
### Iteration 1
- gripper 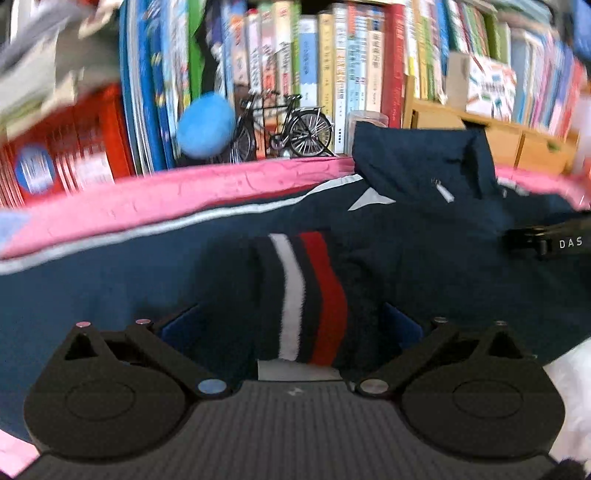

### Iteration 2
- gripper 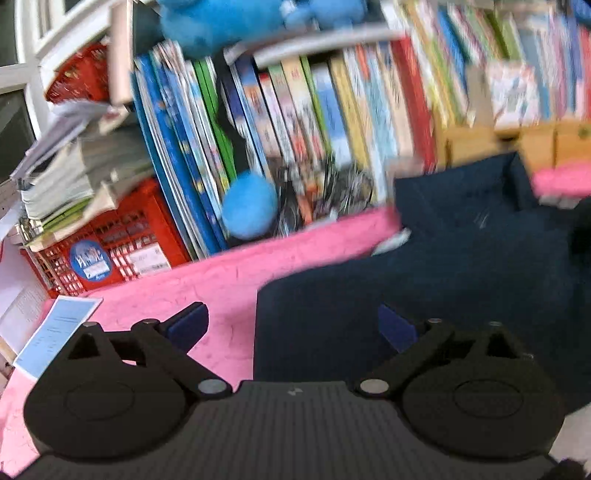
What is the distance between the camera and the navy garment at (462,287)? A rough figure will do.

About 16cm.

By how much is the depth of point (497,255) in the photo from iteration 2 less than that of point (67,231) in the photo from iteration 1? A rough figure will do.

5cm.

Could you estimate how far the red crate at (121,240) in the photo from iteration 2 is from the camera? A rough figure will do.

About 33cm.

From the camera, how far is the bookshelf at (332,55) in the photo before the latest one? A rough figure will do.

About 31cm.

